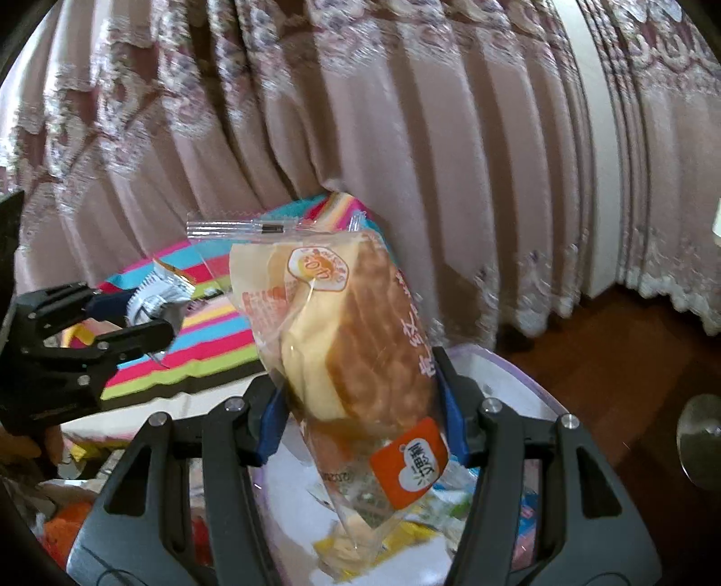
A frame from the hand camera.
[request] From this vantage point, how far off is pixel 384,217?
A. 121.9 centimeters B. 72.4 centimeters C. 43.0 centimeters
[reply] B. 72.4 centimeters
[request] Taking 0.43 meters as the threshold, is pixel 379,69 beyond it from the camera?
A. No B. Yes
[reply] B. Yes
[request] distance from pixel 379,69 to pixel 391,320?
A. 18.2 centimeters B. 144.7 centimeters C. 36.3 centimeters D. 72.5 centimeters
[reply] D. 72.5 centimeters
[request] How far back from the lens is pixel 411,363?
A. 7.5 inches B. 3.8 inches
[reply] B. 3.8 inches
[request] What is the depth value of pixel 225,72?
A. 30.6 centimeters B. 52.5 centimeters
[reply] B. 52.5 centimeters
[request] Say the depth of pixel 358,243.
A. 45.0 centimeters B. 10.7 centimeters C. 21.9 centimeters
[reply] B. 10.7 centimeters
